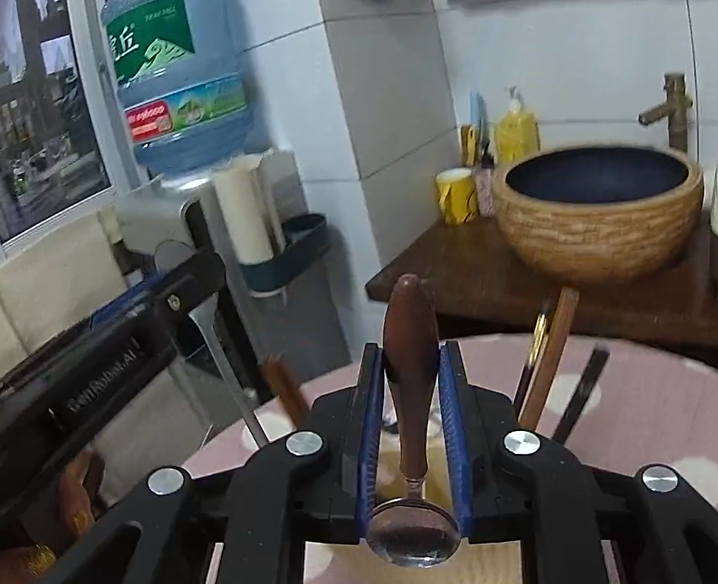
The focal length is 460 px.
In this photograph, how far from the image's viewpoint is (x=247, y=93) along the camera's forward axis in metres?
0.872

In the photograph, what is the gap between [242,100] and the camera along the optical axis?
80.5cm

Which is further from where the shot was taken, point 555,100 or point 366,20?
point 555,100

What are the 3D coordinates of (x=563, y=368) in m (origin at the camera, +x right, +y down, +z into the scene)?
(0.250, 0.100, 0.519)

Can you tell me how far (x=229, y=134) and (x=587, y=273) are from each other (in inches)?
26.44

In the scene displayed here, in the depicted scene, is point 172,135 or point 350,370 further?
point 172,135

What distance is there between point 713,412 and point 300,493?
1.653 feet

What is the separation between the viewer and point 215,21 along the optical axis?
27.51 inches

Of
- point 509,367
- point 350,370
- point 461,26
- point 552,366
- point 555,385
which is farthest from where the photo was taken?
point 461,26

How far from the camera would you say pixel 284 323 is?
36.71 inches

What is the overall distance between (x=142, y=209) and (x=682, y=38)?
112.6 cm

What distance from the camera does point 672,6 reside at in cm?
60.1

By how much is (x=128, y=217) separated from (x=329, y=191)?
0.424 meters

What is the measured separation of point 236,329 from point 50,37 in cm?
82.4

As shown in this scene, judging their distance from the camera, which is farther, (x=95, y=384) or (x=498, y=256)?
(x=498, y=256)

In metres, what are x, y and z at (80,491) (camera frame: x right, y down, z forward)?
(-0.101, 0.073, 0.129)

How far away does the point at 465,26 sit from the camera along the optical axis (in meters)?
0.903

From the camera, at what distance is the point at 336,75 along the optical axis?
2.372 feet

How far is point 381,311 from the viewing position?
970 millimetres

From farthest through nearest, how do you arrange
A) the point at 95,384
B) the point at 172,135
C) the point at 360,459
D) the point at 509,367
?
the point at 172,135, the point at 509,367, the point at 95,384, the point at 360,459

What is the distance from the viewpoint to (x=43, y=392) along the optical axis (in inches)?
3.51

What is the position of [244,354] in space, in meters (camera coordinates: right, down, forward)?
(-0.223, 0.124, 0.864)

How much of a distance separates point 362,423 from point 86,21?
112.0 centimetres
